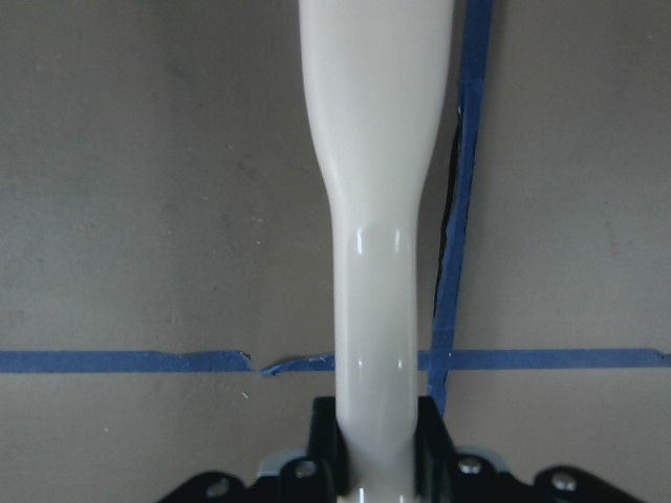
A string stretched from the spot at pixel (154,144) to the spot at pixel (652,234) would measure 20.9 centimetres.
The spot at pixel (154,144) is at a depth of 18.0 centimetres.
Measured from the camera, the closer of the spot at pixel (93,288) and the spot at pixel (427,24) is the spot at pixel (427,24).
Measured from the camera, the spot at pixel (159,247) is 19.0 centimetres away.
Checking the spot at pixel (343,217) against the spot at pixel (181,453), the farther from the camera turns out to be the spot at pixel (181,453).
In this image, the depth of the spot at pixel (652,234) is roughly 21.0 centimetres.
